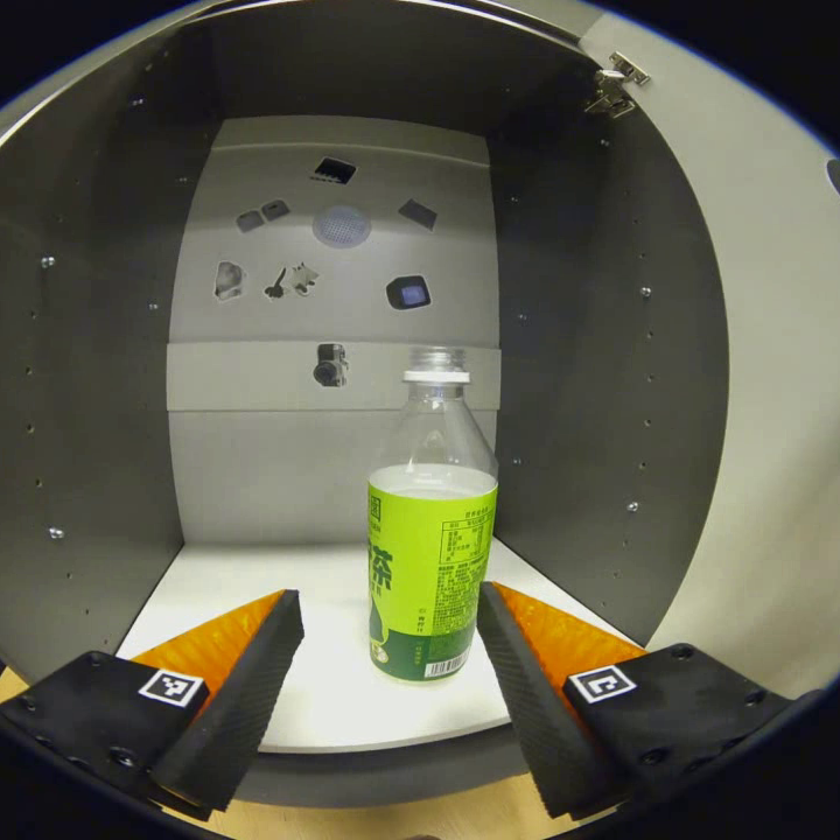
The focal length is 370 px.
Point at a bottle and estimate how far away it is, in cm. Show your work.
Position in the image: (433, 476)
Edge pixels: (369, 512), (494, 516)
Size in the image = √((494 − 369)² + (516 − 512)²) = 125 px
Physical size ≈ 5.9 cm
Distance from the camera = focal length × physical size ÷ size in the image = 370 × 5.9 ÷ 125 = 17.5 cm
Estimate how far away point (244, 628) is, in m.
0.106
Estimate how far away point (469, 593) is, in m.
0.168
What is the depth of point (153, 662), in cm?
7.2
